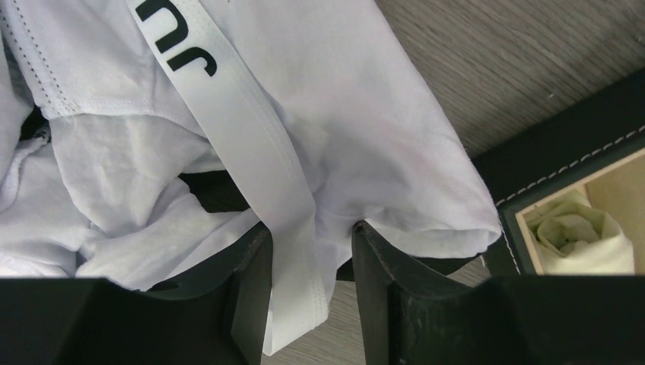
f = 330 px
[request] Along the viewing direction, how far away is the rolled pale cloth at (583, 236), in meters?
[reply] 0.154 meters
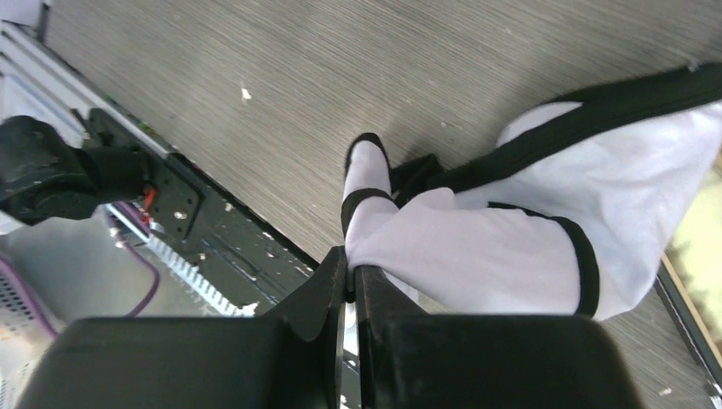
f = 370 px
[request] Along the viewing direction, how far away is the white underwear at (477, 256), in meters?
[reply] 0.149 meters
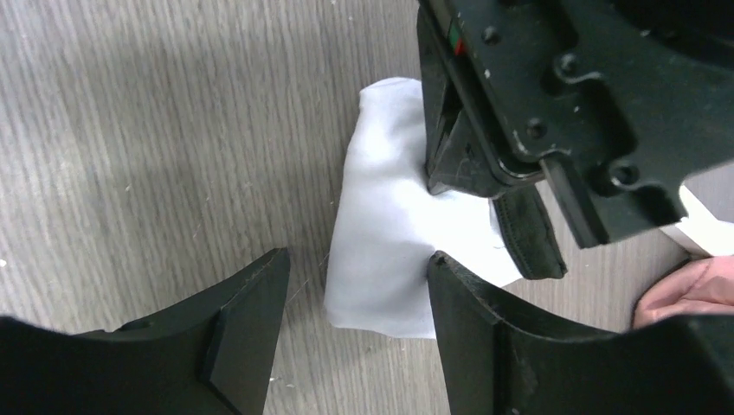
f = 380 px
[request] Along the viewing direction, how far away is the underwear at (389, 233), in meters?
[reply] 0.147 meters
